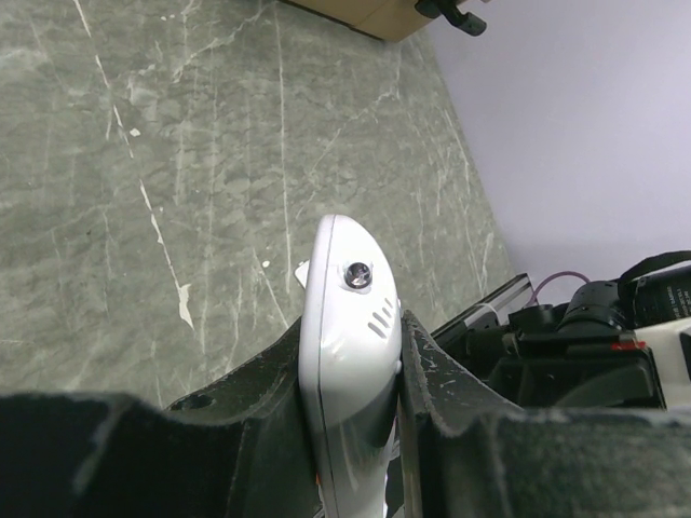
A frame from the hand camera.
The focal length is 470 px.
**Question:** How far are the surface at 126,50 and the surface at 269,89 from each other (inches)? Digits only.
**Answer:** 5.5

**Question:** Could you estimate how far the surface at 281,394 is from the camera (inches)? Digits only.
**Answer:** 3.2

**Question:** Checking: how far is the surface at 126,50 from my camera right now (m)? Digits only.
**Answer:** 0.377

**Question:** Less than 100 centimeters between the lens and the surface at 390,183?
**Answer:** yes

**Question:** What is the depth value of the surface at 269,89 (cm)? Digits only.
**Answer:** 48.1

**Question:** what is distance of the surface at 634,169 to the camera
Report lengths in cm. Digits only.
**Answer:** 67.2

